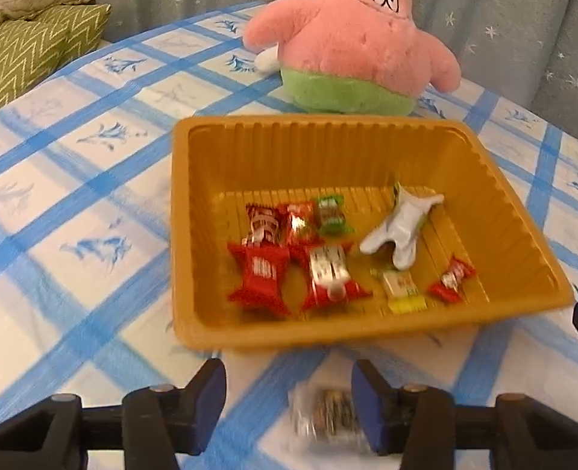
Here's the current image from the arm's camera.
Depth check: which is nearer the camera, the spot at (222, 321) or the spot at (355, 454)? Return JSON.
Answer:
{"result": "spot at (355, 454)"}
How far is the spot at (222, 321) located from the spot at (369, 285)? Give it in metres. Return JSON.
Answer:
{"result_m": 0.116}
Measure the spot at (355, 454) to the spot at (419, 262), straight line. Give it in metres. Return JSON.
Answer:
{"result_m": 0.177}
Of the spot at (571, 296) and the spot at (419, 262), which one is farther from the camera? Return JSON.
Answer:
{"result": "spot at (419, 262)"}
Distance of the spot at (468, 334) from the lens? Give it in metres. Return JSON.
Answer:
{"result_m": 0.325}
